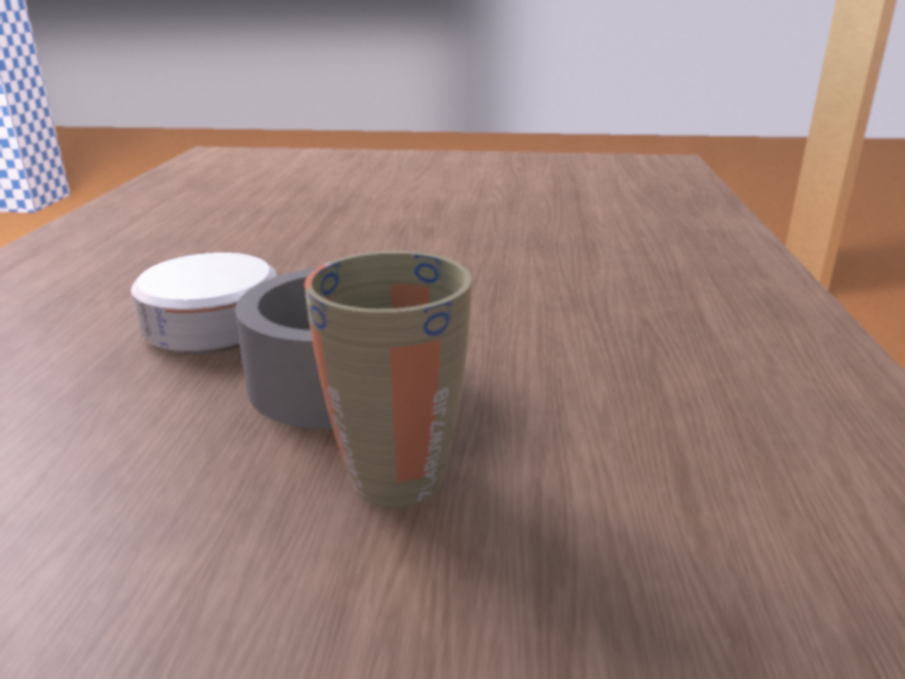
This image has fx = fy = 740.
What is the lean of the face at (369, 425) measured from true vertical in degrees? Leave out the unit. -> 8
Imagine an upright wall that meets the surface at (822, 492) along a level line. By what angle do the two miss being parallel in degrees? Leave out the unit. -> 90
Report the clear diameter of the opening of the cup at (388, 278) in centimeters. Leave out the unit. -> 5.9
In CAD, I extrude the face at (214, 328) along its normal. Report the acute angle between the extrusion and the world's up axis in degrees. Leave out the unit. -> 90
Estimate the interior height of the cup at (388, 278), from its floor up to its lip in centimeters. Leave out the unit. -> 8.6
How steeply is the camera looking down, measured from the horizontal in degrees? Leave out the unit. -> 26
